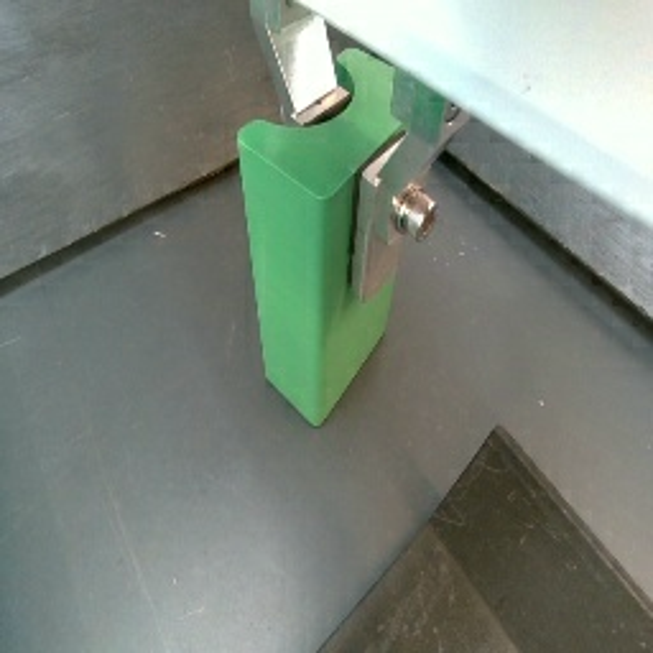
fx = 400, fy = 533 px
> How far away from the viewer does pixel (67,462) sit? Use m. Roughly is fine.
Estimated at 0.18 m.
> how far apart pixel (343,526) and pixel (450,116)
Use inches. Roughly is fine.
I get 5 in.
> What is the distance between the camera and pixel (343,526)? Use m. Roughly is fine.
I'd estimate 0.17 m.
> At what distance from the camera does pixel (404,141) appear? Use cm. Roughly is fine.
Looks like 11 cm.
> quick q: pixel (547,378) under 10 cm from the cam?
No
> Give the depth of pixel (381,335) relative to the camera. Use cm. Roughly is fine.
Close to 21 cm.
